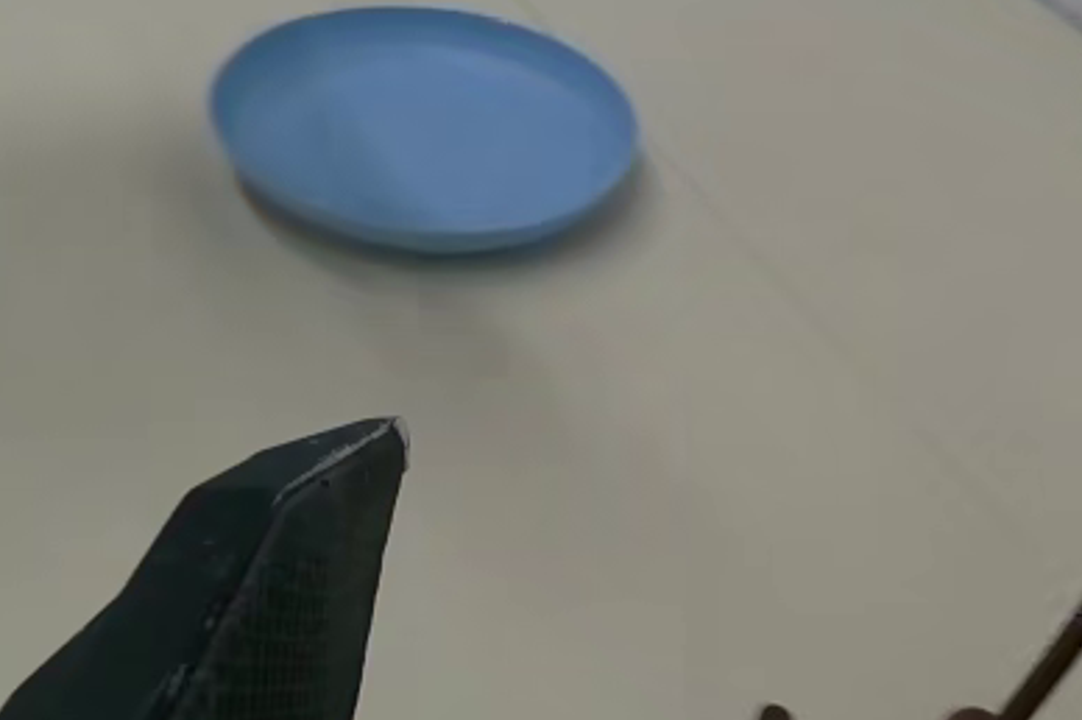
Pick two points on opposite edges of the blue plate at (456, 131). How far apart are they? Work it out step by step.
Real span ≈ 18.1 cm
Edge pixels: (218, 131), (637, 131)
Span in pixels = 637 - 218 = 419 px
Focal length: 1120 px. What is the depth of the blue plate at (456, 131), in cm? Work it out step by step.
Depth = focal length × real span / span in pixels = 1120 × 18.1 / 419 = 48.4 cm
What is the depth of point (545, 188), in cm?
49.4
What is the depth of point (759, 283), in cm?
49.0
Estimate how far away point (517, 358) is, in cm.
42.7
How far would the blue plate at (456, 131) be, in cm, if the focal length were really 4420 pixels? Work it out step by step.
Depth = focal length × real span / span in pixels = 4420 × 18.1 / 419 = 190.9 cm
